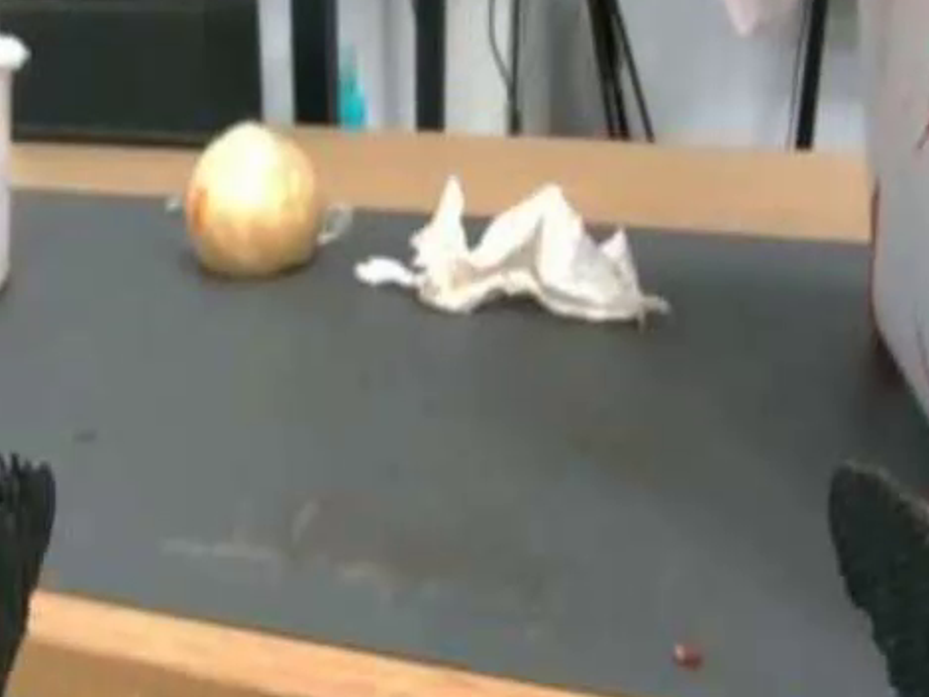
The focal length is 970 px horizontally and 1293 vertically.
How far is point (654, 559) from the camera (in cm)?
31.9
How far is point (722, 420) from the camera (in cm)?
39.4
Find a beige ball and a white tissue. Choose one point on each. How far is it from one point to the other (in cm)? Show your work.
Beige ball: at (254, 206), depth ≈ 51.3 cm
White tissue: at (537, 256), depth ≈ 48.6 cm
Offset across the image ≈ 14.8 cm
Depth offset = 51.3 − 48.6 = 2.7 cm
Straight-line distance = √(offset across the image² + depth offset²) = √(14.8² + 2.7²) = 15.0 cm
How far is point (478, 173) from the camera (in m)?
0.74
